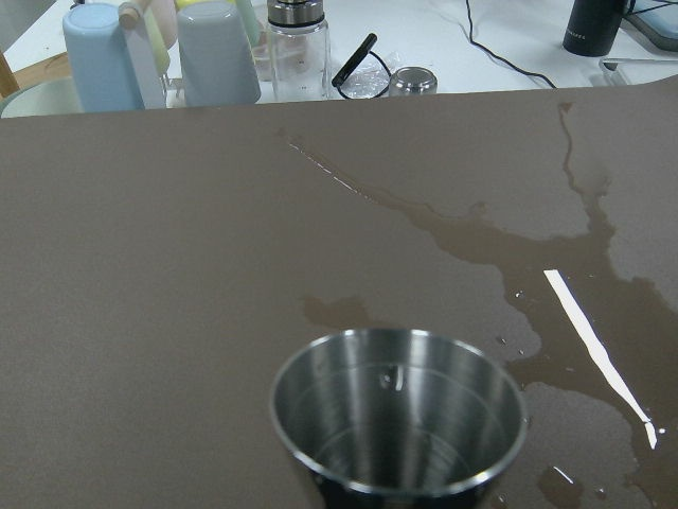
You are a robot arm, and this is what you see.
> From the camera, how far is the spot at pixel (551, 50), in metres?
About 0.750 metres from the camera.
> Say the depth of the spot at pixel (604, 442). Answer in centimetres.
That's 21.2 centimetres.
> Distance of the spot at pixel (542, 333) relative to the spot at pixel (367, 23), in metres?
Best guess: 0.732 metres.
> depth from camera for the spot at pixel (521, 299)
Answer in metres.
About 0.269 metres.
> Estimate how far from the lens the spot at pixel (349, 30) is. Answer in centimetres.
Looks like 81.7 centimetres.
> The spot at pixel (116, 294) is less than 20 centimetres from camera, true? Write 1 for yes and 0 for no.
0
